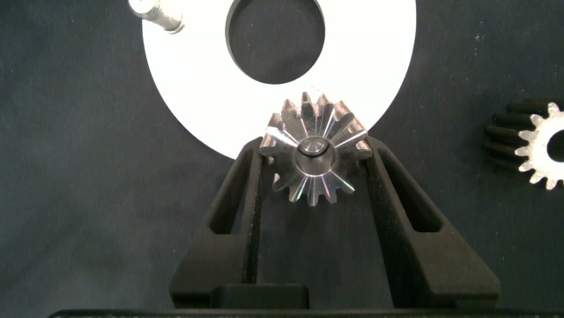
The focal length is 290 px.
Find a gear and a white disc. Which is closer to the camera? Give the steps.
Gear: at (314, 144), depth ≈ 10.9 cm
White disc: at (222, 104), depth ≈ 15.3 cm
Depths: 10.9 < 15.3
Closer: gear
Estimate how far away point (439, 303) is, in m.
0.063
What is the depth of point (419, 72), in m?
0.147
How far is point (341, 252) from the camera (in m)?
0.171
